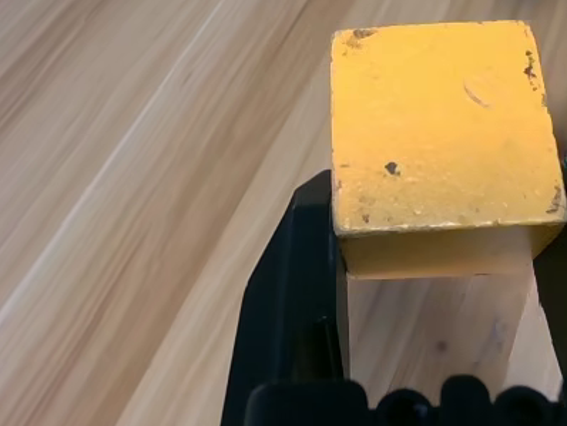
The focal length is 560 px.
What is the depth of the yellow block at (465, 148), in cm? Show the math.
Actual size ≈ 3.9 cm
Opposite edges: (332, 154), (554, 145)
Size in pixels = √((554 - 332)² + (154 - 145)²) = 222 px
Distance from the camera = focal length × actual size / size in pixels = 560 × 3.9 / 222 = 9.8 cm
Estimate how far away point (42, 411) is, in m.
0.231
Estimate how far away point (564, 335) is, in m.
0.100
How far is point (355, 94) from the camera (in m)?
0.104
